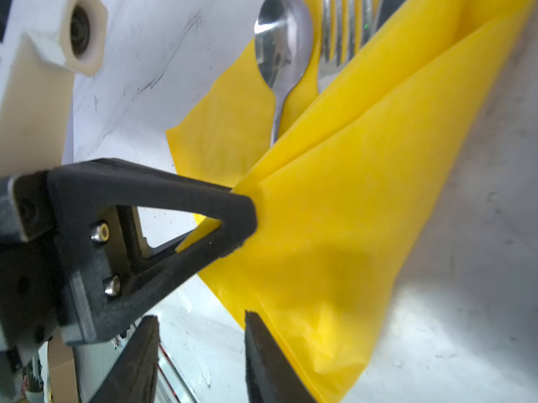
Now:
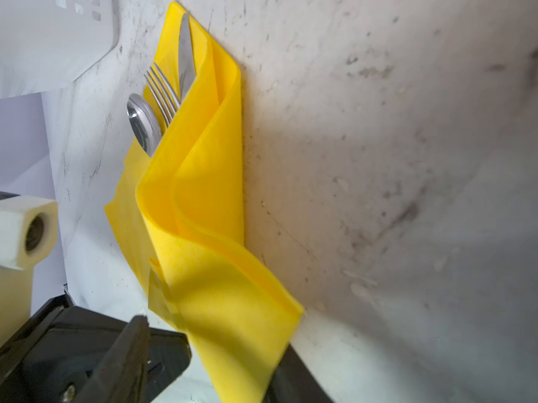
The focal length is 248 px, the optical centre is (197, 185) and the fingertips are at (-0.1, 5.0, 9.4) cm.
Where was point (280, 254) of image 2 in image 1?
[497, 268]
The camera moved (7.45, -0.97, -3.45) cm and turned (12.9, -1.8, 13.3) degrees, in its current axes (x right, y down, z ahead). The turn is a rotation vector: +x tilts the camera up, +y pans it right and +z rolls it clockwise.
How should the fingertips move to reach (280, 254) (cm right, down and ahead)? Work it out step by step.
In image 1: (497, 268)
Lens distortion: small
Without the rotation = (497, 268) rotated by (-12.9, 1.8, -13.3) degrees = (560, 256)
Disparity in x = 560 − 280 = 280 px
Pixels from centre = 560 − 197 = 363 px
Depth = (focal length × move right − pixels from centre × move ahead) / disparity = (248 × 7.45 − 363 × (-3.45)) / 280 = (1847.6 − (-1252.35)) / 280 = 3099.95 / 280 = 11.1 cm
Right of the camera ≈ 3.7 cm
Down from the camera ≈ 2.9 cm
From the fingertips = (right, down, depth) − fingertips = (3.7, 2.9, 11.1) − (-0.1, 5.0, 9.4) = (3.8, -2.1, 1.7) cm
Would the fingertips close on that exact spot? no
